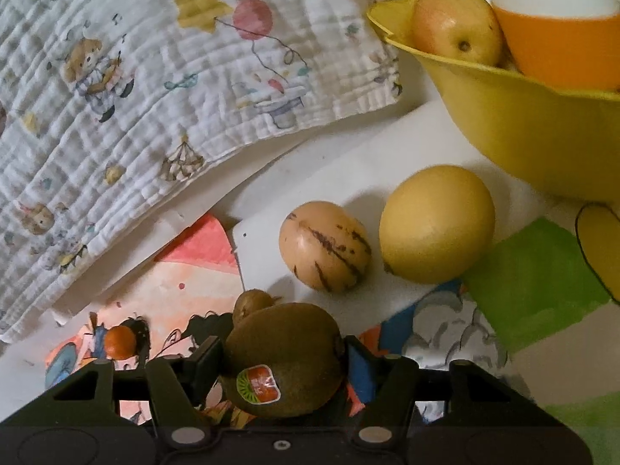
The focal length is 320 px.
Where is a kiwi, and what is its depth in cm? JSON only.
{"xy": [285, 358], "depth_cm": 11.8}
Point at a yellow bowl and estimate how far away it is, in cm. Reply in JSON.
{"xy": [535, 134], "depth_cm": 9.2}
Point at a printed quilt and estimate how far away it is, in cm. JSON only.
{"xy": [108, 101], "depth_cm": 15.9}
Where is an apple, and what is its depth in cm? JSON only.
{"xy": [455, 23], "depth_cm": 10.8}
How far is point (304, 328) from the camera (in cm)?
12.6
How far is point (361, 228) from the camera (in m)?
0.170
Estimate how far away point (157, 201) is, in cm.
21.9
